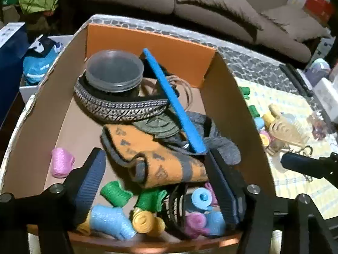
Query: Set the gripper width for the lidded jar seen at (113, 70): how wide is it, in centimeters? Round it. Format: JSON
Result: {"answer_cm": 8}
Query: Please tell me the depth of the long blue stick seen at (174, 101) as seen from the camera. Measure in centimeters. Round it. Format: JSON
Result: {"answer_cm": 25}
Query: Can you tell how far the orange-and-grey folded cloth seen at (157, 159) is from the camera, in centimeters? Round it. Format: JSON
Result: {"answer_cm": 17}
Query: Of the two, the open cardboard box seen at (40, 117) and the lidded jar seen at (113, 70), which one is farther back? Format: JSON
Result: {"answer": "lidded jar"}
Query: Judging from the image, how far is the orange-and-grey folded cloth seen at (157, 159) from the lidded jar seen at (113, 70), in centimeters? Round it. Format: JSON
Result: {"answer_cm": 14}
